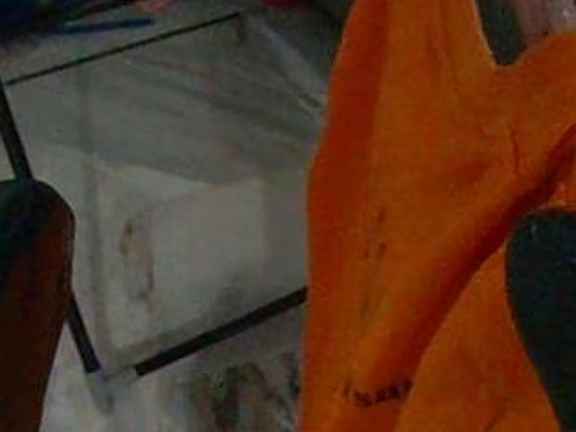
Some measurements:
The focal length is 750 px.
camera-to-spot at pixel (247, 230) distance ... 102.8 cm
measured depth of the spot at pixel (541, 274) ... 9.5 cm
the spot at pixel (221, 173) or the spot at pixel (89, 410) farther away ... the spot at pixel (221, 173)
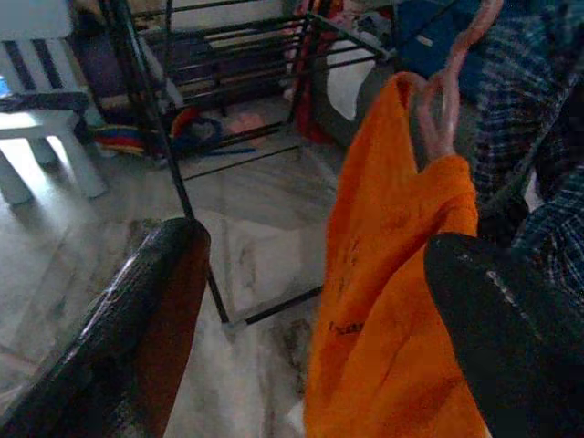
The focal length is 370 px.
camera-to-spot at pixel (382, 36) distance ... 97.0 cm
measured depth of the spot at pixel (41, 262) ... 101.6 cm
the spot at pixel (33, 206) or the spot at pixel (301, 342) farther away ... the spot at pixel (33, 206)
